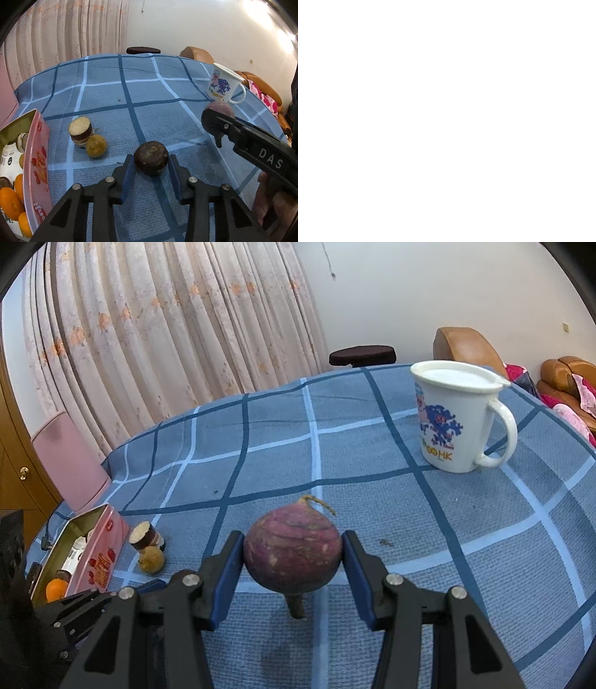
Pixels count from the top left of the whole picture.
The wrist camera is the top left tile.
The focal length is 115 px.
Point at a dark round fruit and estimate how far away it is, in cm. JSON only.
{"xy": [151, 157], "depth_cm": 11.3}
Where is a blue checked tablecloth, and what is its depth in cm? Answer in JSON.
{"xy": [104, 97], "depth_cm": 21.5}
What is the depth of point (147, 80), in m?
0.282
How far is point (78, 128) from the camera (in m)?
0.123
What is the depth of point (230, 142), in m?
0.172
